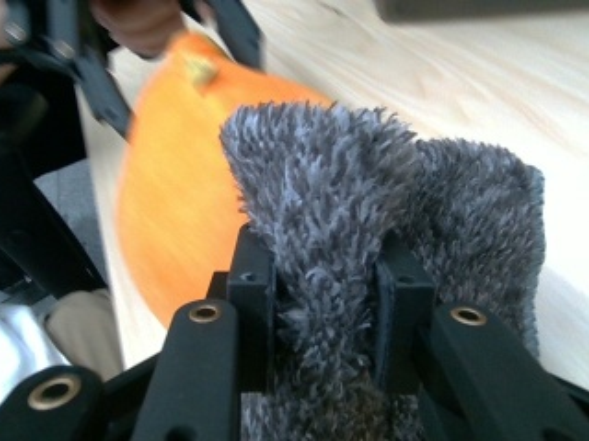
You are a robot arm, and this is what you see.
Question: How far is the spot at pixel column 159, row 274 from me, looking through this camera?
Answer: 0.139 m

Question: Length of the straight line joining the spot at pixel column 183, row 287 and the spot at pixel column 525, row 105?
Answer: 0.221 m

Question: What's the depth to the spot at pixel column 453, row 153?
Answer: 0.098 m

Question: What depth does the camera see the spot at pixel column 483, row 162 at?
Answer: 0.098 m

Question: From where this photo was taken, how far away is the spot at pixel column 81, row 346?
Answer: 0.322 m

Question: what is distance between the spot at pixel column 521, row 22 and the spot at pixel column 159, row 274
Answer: 0.297 m

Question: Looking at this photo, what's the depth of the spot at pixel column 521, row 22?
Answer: 0.285 m

